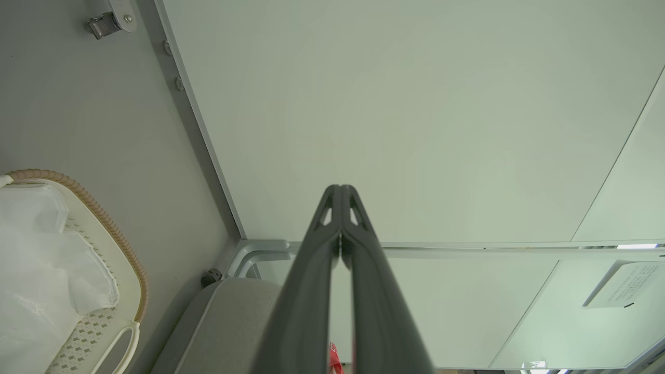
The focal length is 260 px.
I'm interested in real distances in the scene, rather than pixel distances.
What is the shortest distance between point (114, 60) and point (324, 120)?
1.565 ft

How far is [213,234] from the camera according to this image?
860 millimetres

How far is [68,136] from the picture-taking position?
0.430 meters

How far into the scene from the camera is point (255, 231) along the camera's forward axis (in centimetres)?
91.9

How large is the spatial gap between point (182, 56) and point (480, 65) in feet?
2.277

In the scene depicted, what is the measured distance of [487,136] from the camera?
2.071ft

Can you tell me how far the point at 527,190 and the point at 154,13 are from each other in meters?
1.097

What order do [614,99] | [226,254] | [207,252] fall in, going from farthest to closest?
[226,254] → [207,252] → [614,99]

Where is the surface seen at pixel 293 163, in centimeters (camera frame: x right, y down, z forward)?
(-11.6, -4.2, 74.5)

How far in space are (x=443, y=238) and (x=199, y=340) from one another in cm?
75.2

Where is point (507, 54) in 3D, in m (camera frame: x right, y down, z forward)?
(0.369, -0.262, 0.527)

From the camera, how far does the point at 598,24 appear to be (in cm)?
47.5

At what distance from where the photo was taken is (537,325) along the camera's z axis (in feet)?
3.391

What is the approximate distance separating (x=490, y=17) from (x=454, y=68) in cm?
10.9

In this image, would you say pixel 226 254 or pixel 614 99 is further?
pixel 226 254

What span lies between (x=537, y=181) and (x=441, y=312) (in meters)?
0.674

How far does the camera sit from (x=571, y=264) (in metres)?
0.822

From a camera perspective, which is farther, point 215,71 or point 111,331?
point 215,71

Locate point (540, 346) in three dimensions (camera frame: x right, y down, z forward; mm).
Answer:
(965, 792, 1123)

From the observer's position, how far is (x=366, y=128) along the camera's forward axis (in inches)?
26.25

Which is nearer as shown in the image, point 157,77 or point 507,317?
point 157,77

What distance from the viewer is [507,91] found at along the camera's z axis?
568 millimetres

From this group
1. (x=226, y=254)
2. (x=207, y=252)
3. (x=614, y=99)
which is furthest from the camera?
(x=226, y=254)
